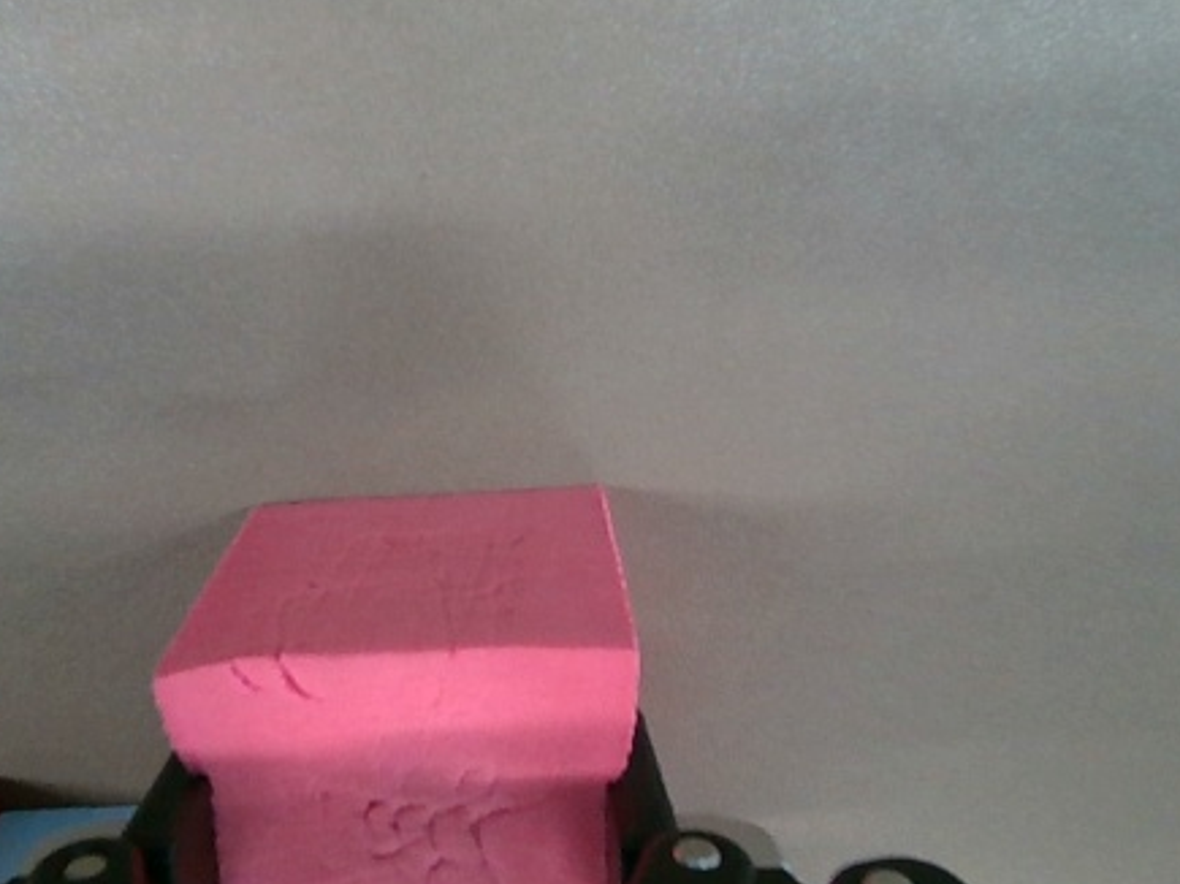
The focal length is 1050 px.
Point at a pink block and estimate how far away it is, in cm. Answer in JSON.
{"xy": [400, 676], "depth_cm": 12.6}
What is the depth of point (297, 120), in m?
0.172
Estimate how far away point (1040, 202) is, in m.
0.171
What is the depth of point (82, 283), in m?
0.179
